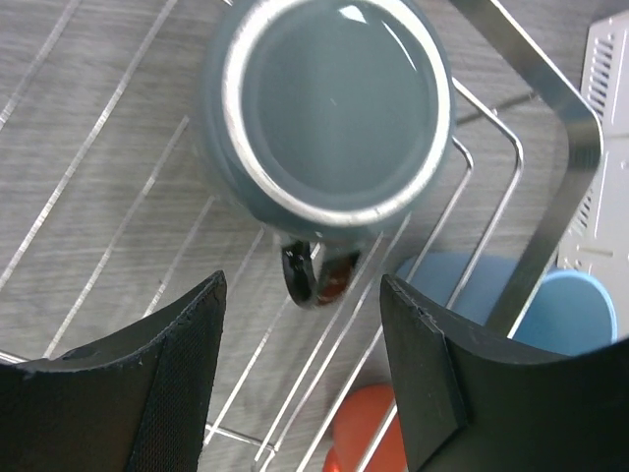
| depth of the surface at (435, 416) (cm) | 8.9 |
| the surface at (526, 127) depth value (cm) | 27.4 |
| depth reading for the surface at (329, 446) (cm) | 26.2 |
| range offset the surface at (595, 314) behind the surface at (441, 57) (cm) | 6.4 |
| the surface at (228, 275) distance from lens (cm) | 22.3 |
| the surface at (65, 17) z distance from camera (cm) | 18.0 |
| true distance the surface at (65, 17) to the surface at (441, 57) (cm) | 17.5 |
